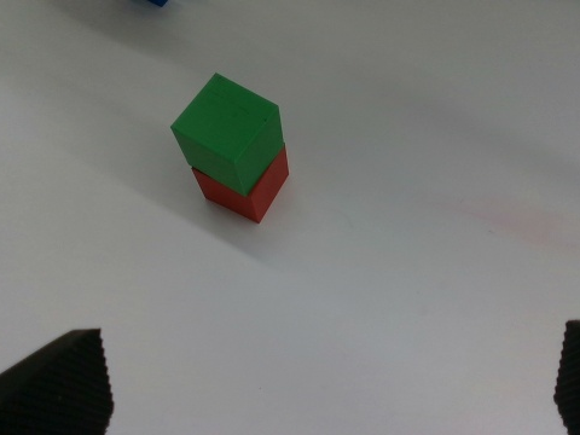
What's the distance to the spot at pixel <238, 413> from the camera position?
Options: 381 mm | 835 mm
381 mm
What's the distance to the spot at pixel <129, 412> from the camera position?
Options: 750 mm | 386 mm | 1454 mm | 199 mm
386 mm
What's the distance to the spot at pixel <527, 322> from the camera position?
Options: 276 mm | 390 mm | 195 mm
390 mm
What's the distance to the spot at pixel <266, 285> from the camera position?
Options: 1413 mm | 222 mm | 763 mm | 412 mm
412 mm
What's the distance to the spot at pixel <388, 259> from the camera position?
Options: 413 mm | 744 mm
413 mm
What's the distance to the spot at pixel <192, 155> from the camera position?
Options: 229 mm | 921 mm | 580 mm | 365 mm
365 mm
